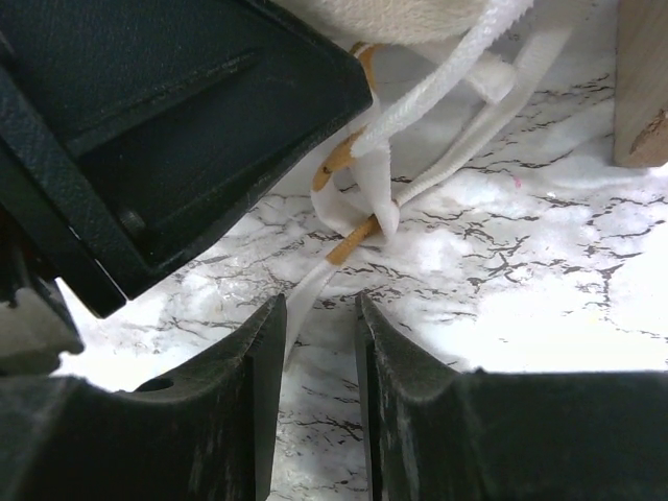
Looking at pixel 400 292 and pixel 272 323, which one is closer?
pixel 272 323

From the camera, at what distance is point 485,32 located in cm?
8.7

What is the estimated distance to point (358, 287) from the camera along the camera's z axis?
15.5 centimetres

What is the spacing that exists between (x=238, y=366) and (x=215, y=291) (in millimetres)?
93

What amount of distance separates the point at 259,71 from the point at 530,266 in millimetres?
109

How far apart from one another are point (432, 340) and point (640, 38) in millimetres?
117

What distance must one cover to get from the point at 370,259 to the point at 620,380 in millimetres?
125

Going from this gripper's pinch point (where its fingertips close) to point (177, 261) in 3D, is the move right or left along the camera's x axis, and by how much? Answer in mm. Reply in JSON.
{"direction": "left", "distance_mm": 21}

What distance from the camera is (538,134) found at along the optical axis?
0.150 metres

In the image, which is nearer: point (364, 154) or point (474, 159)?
point (364, 154)

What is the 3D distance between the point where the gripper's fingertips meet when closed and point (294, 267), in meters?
0.023

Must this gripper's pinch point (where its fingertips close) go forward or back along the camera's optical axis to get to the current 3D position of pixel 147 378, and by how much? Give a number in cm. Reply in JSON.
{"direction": "forward", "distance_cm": 2.2}

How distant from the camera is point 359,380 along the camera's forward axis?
0.449ft

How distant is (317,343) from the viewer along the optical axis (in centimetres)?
15.5

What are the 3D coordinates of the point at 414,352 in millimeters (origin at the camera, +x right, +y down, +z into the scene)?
(17, 22, 92)

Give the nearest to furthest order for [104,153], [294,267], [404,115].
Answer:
1. [104,153]
2. [404,115]
3. [294,267]

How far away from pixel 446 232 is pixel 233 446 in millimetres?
105

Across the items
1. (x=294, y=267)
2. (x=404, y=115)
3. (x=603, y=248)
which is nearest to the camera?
(x=404, y=115)

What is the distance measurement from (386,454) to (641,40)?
144 millimetres

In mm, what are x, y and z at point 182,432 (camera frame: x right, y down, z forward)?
(-20, 23, 53)

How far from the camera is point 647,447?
2.9 centimetres

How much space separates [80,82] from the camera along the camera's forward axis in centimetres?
6.4

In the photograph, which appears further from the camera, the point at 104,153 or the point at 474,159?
the point at 474,159

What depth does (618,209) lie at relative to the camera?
0.449ft

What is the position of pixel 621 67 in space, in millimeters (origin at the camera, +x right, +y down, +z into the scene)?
(99, -65, 141)

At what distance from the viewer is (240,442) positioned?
0.271 feet

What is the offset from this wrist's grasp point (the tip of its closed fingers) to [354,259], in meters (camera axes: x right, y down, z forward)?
(0.012, -0.017, 0.009)
